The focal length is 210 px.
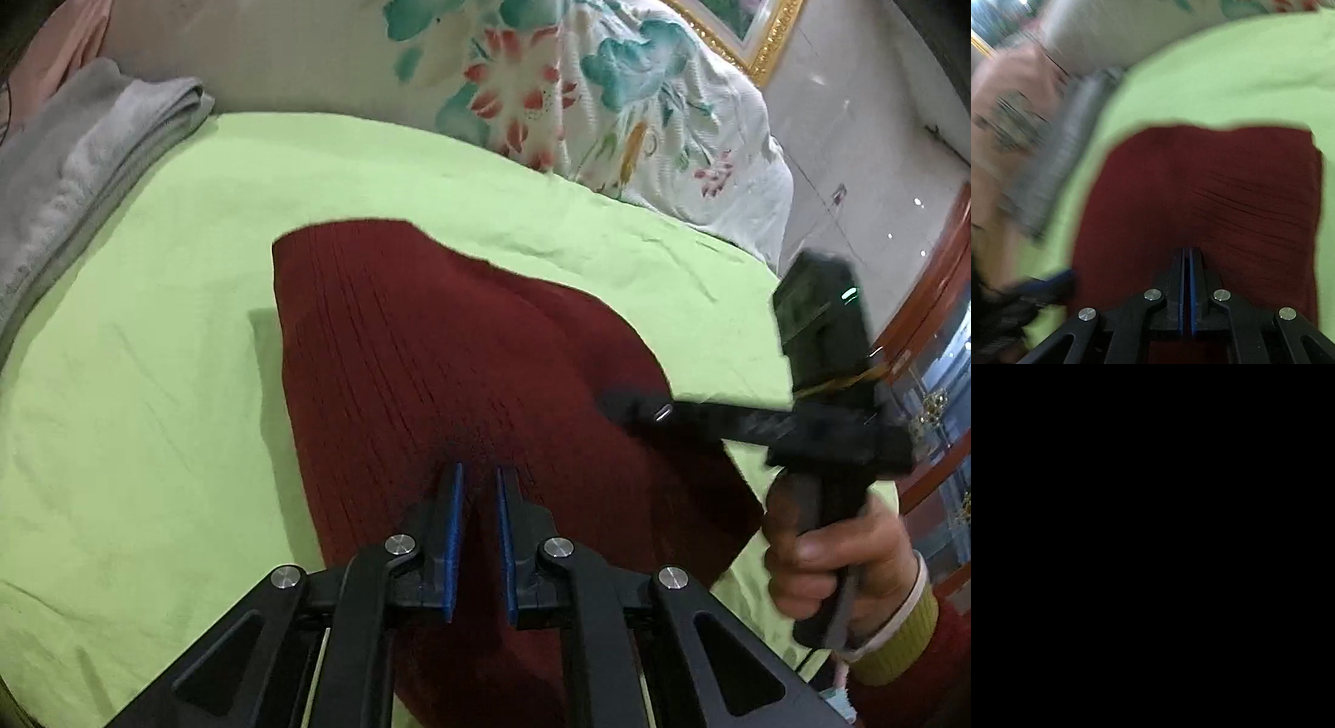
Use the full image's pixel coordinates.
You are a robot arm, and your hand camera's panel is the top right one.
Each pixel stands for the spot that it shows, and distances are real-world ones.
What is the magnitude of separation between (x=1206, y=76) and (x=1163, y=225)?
0.828 ft

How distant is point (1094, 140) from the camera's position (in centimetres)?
46.7

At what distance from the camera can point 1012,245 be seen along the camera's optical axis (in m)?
0.51

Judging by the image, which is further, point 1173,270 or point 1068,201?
point 1068,201

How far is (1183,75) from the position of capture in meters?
0.33

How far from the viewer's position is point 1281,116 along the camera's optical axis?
179 mm

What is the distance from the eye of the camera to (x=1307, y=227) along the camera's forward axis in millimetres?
90

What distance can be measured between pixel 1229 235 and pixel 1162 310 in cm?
6.0

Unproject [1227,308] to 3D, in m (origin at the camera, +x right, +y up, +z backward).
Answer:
(0.026, -0.046, -0.063)

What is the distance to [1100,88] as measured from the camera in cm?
48.6

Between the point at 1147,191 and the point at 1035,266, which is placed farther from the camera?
the point at 1035,266

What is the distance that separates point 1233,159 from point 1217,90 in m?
0.17

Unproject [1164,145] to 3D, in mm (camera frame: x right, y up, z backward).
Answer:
(9, 30, -173)

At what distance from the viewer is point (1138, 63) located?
19.00 inches

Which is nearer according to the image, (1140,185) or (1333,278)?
(1333,278)

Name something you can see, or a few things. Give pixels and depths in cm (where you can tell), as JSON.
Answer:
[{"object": "grey folded cloth", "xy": [1068, 145], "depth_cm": 47.5}, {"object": "pink fabric", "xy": [982, 165]}]

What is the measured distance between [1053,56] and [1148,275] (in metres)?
0.73

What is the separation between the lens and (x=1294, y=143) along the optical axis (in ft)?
0.39
